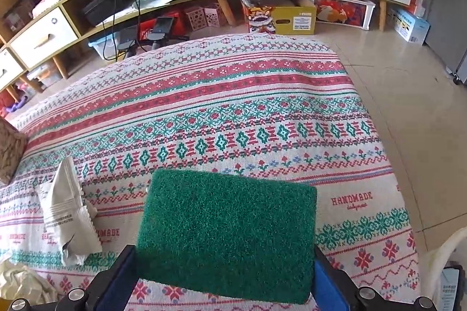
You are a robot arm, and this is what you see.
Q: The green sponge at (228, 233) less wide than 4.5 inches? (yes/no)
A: Yes
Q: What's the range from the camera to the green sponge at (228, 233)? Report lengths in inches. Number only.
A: 4.1
